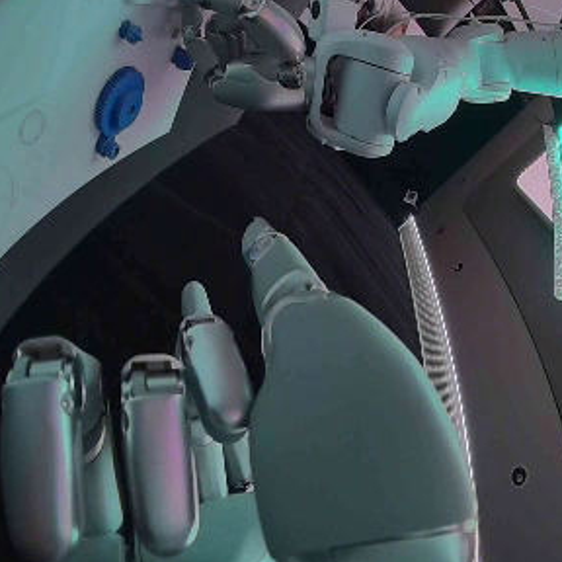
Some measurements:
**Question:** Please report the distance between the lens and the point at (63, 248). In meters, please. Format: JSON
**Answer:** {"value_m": 0.280}

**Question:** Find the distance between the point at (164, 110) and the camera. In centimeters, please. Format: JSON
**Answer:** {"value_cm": 33.3}

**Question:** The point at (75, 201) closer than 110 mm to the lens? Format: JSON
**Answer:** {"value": false}

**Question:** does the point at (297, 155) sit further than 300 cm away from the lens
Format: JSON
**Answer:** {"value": false}

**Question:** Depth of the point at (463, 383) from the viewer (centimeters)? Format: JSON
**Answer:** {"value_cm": 132.4}

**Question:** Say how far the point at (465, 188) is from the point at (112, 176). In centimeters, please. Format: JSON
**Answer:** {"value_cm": 285.1}

